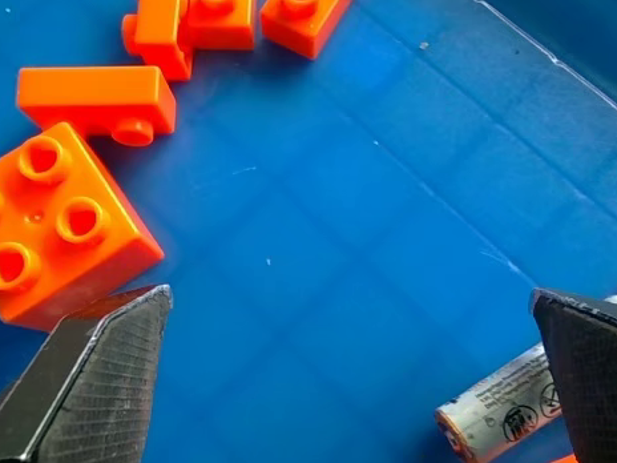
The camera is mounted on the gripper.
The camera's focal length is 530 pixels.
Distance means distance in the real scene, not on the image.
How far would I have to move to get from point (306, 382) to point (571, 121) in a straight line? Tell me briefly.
Between point (306, 382) and point (571, 121), the distance is 9.4 cm.

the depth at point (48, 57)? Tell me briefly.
In camera coordinates, point (48, 57) has a depth of 13.7 cm.

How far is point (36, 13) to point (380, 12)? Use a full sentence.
The actual distance between point (36, 13) and point (380, 12) is close to 9.1 cm.

